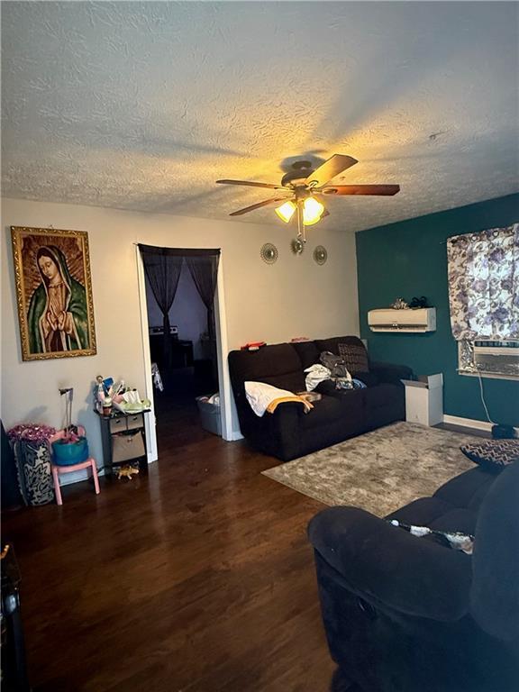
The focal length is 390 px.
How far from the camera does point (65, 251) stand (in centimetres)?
346

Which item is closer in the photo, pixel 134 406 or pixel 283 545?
pixel 283 545

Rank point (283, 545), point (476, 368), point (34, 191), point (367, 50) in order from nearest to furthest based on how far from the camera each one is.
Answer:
point (367, 50) → point (283, 545) → point (34, 191) → point (476, 368)

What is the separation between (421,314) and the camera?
484cm

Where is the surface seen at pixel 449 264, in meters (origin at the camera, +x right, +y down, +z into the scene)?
(2.23, -0.96, 4.57)

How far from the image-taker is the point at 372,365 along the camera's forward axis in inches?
201

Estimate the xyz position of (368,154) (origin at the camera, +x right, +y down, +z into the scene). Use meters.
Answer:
(0.76, -1.35, 2.73)

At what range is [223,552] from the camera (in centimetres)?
241

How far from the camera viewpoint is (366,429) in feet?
14.6

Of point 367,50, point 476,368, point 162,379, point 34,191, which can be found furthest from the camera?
point 162,379

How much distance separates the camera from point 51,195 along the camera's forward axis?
3.22 meters

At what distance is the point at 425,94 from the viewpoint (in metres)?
1.97

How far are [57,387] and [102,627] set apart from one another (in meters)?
2.14

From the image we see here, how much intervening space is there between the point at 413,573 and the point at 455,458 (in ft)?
9.28

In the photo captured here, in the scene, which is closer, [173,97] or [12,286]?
[173,97]

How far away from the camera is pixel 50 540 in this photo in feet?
8.63

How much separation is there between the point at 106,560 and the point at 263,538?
3.21ft

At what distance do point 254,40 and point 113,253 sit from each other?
104 inches

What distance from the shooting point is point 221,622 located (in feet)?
6.17

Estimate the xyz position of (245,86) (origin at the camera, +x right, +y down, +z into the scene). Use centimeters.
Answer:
(-6, -120, 180)

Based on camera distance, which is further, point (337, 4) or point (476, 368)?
point (476, 368)

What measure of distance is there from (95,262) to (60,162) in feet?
3.85

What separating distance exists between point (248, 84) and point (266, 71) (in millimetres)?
119
